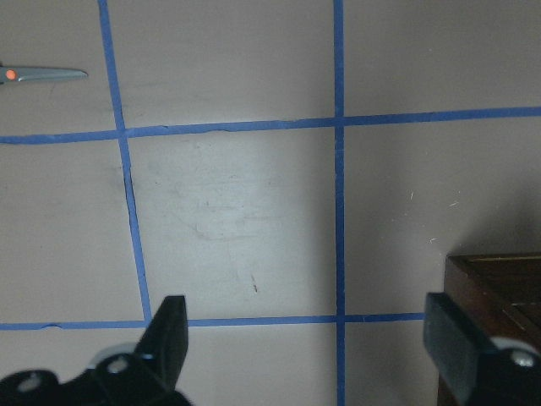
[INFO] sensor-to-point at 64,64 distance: 0.422 m
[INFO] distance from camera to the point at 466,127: 0.424 m
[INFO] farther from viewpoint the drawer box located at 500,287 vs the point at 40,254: the point at 40,254
